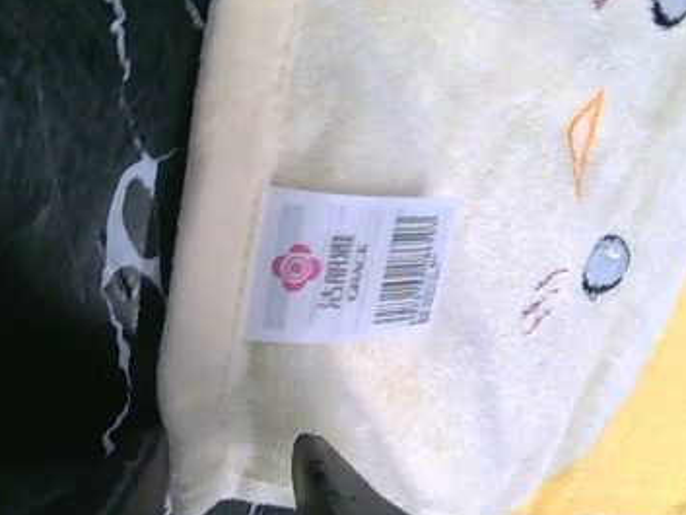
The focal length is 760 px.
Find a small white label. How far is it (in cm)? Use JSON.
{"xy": [350, 267], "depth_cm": 16.2}
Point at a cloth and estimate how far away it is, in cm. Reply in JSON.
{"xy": [609, 67], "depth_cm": 19.4}
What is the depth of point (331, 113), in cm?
14.8
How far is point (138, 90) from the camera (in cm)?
12.5
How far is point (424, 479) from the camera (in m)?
0.204
